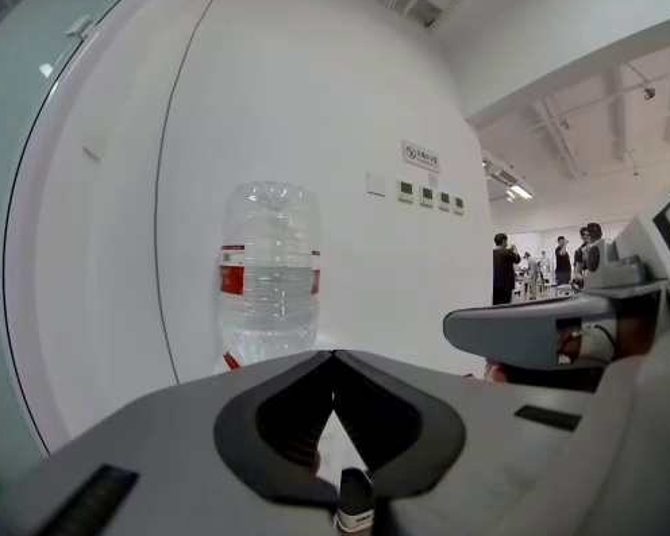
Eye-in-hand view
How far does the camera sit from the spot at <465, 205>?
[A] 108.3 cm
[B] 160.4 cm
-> A
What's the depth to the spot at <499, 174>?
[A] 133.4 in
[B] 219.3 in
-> A
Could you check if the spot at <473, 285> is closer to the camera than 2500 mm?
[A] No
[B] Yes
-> B
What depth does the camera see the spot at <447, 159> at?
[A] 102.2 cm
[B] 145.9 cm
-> A
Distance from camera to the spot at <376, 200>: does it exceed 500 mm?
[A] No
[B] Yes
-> B
